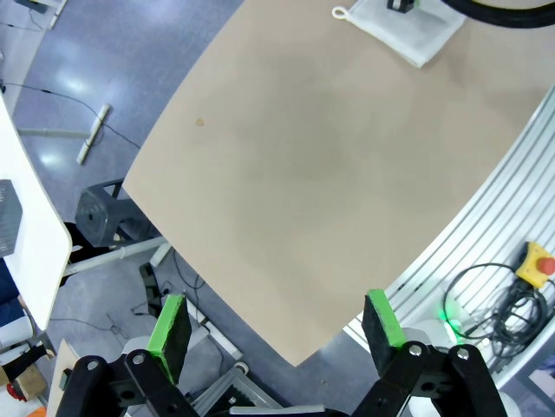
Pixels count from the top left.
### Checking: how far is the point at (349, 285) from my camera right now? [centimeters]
It's about 56.9 centimeters away.

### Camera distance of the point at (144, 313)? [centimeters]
Estimated at 195.5 centimeters.

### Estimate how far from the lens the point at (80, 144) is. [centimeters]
Maybe 200.6 centimeters.

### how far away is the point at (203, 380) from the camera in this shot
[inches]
Roughly 72.0 inches.

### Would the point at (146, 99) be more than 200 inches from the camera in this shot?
no

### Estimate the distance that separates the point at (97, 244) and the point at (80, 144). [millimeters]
Close to 1023 millimeters.

